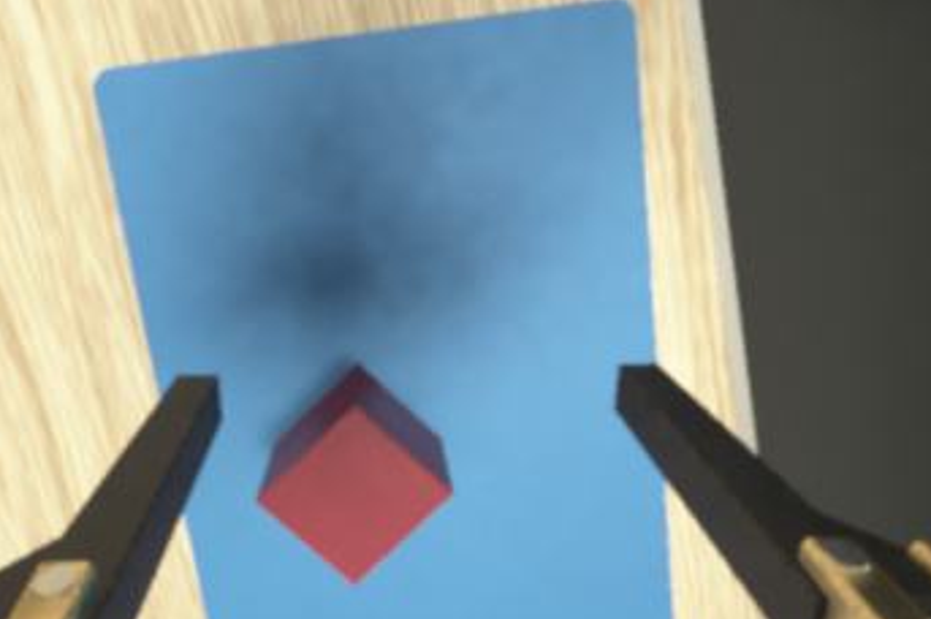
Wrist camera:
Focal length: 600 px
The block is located 106 millimeters from the end effector's fingertips.
